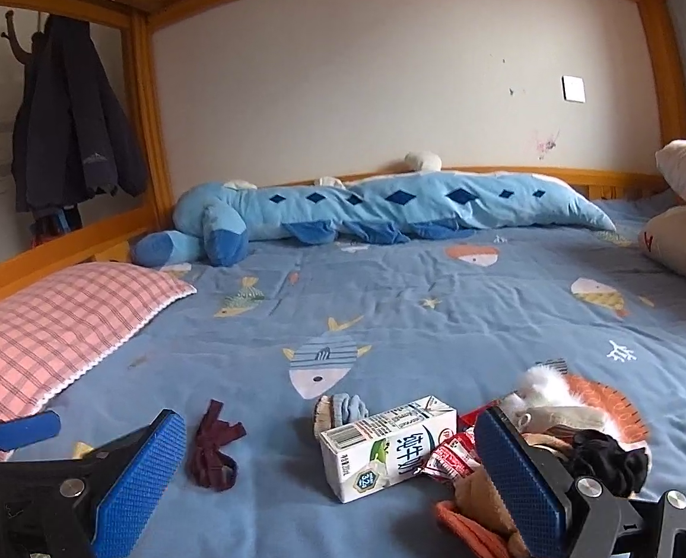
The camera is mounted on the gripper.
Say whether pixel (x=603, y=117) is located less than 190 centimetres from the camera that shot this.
yes

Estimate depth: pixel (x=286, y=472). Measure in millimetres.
Close to 293 millimetres.

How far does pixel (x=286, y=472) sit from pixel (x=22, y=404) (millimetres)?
Just about 376 millimetres.

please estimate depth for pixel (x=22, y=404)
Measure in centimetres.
About 32.0 centimetres from the camera.

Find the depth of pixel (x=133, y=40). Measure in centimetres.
98.3 centimetres from the camera.

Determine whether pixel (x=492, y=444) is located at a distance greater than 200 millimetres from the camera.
no

